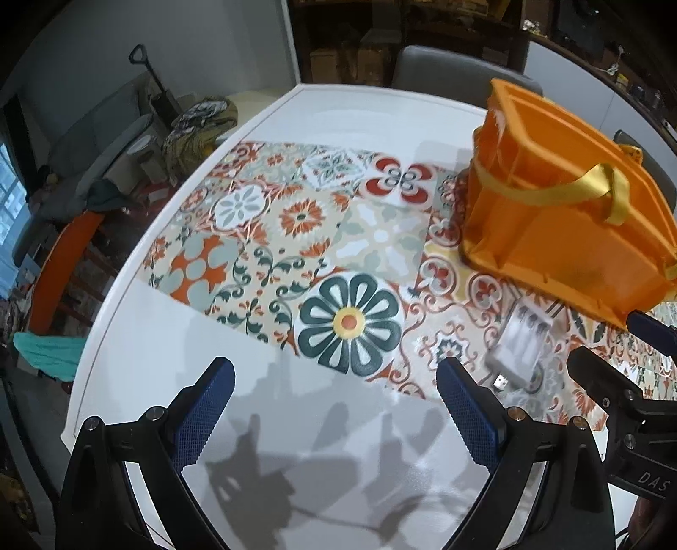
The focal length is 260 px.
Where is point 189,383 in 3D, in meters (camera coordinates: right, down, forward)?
(-0.141, 0.091, 0.210)

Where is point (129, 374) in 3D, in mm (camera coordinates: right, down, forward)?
(-235, 98, 217)

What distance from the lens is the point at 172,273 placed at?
0.270m

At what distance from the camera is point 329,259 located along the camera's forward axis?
10.16 inches

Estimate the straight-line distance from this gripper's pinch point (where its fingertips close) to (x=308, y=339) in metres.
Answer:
0.096

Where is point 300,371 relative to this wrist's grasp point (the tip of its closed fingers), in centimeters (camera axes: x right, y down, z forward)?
(-3.0, 3.6, 8.0)

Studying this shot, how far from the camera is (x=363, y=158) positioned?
334 millimetres

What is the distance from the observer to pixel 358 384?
0.201 meters

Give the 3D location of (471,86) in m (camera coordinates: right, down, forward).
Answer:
(0.315, -0.468, 0.405)

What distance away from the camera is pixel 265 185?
12.70 inches

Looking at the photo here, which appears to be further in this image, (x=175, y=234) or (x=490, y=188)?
(x=175, y=234)

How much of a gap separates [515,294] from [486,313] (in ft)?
0.149

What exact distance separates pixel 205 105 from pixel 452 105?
3.583ft

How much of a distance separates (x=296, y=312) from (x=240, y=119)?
1.162 meters

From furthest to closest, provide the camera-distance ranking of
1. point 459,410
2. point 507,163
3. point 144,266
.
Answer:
1. point 144,266
2. point 507,163
3. point 459,410

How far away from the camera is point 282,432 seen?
0.188 meters

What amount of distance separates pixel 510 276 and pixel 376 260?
0.138 metres

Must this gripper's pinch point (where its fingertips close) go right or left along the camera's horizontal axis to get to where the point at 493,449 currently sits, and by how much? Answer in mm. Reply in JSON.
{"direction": "right", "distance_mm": 48}

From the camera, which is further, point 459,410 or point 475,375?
point 475,375

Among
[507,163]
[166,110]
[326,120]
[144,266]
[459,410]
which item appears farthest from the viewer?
[166,110]

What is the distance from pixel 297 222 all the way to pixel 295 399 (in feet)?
0.612

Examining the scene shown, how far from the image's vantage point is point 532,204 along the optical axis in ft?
0.474

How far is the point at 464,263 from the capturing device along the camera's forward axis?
243 mm

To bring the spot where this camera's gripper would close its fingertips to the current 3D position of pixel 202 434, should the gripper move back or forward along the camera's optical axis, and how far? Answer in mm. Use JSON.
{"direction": "back", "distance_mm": 55}

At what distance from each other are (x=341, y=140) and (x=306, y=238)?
0.202m

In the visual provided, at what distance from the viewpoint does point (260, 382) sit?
208 millimetres

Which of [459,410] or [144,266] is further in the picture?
[144,266]
